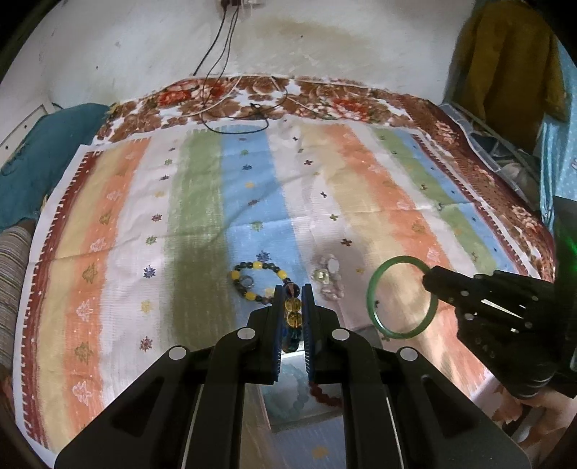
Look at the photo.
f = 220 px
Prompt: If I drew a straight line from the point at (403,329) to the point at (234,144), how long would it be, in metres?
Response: 0.537 metres

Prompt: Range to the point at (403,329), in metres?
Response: 0.282 metres

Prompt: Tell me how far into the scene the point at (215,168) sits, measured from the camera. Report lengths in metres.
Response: 0.447 metres

